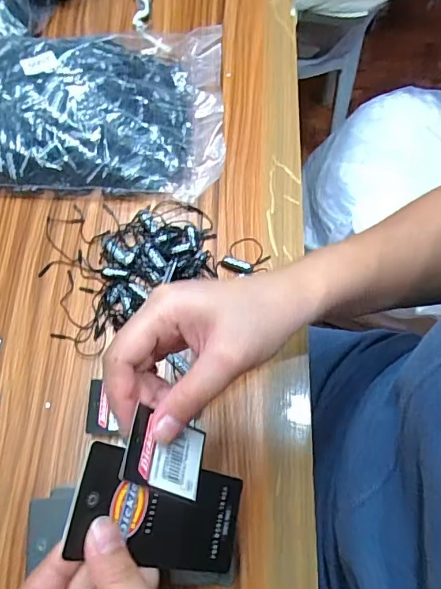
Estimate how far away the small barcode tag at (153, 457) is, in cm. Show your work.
Edge pixels: (126, 444), (201, 468)
True size ~ 4.0 cm
Size in the image = sqrt((201 - 126)**2 + (468 - 444)**2) = 79 px
Focal length ~ 450 px
Distance = focal length * true size / size in the image = 450 * 4.0 / 79 = 22.8 cm
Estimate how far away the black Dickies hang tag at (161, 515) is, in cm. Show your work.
Edge pixels: (74, 500), (237, 521)
True size ~ 8.2 cm
Size in the image = sqrt((237 - 74)**2 + (521 - 500)**2) = 164 px
Distance = focal length * true size / size in the image = 450 * 8.2 / 164 = 22.5 cm
